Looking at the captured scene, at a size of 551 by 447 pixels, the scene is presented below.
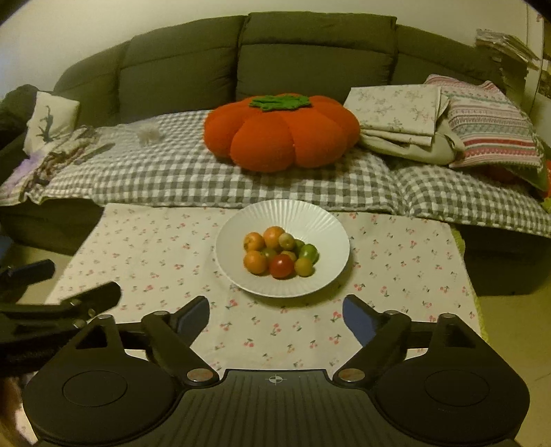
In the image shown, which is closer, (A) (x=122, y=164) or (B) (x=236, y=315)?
(B) (x=236, y=315)

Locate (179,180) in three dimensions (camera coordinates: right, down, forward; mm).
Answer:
(-211, -97, 535)

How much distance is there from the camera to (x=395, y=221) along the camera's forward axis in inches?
18.00

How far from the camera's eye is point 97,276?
39.7cm

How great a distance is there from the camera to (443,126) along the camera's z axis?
1.776ft

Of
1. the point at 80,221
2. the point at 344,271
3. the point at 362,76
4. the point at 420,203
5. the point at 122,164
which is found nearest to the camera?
the point at 344,271

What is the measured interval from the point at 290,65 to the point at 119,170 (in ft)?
2.207

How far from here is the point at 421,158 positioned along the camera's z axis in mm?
553

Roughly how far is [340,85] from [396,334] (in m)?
0.910

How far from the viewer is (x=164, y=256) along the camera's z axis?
0.436 m

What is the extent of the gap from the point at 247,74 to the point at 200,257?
0.766 metres

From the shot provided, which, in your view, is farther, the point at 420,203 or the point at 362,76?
the point at 362,76

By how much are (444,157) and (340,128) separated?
0.292 metres

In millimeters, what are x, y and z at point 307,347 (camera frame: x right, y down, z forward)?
(42, 160, 305)

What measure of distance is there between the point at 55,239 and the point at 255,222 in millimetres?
886

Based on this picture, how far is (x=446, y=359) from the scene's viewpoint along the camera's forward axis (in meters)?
0.053

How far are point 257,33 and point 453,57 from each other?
0.777 metres

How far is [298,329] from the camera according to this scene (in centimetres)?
32.7

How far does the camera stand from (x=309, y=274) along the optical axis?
372 mm

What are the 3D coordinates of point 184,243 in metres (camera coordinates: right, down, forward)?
(-0.170, 0.036, 0.459)

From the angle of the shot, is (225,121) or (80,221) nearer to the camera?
(225,121)

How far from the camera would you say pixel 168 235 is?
47.9 cm

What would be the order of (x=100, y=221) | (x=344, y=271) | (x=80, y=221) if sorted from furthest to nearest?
1. (x=80, y=221)
2. (x=100, y=221)
3. (x=344, y=271)
